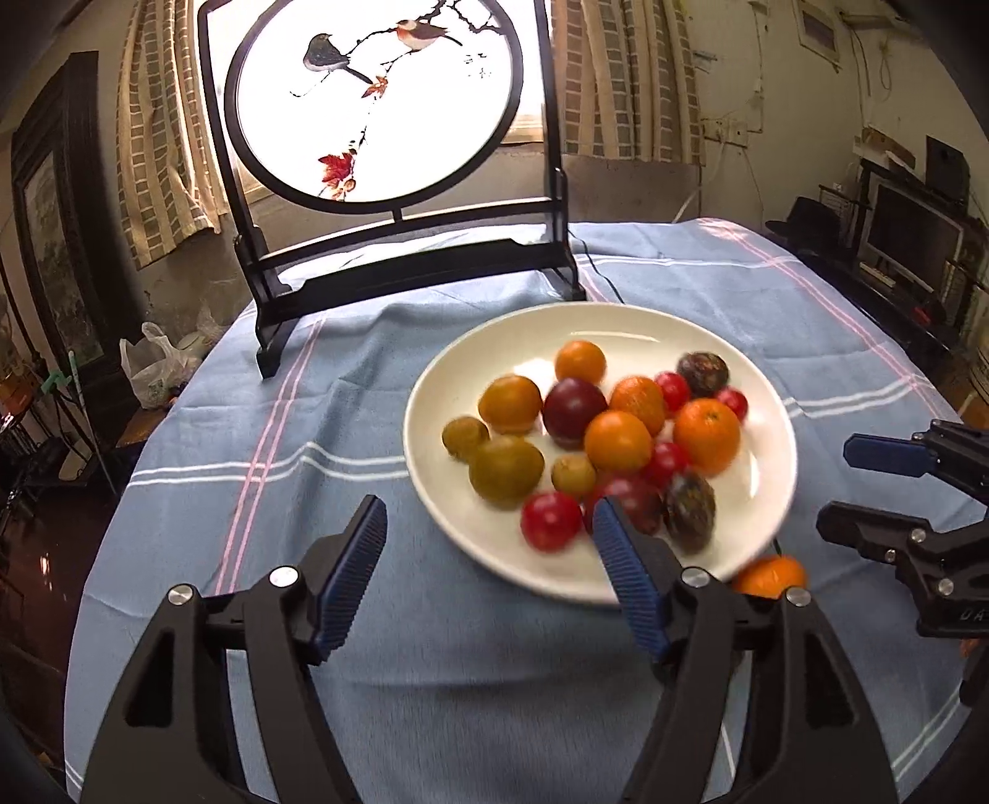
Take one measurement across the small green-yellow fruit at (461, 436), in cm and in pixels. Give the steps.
Real span ≈ 2.7 cm
Edge pixels: (447, 452), (478, 419)
Span in pixels = √((478 − 447)² + (452 − 419)²) = 45 px
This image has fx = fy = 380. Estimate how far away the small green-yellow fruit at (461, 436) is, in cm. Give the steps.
Depth = focal length × real span ÷ span in pixels = 380 × 2.7 ÷ 45 = 22.8 cm
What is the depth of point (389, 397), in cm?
30.4
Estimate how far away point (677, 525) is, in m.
0.15
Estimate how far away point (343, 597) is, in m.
0.08
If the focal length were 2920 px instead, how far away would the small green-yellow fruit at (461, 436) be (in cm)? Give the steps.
Depth = focal length × real span ÷ span in pixels = 2920 × 2.7 ÷ 45 = 175.2 cm
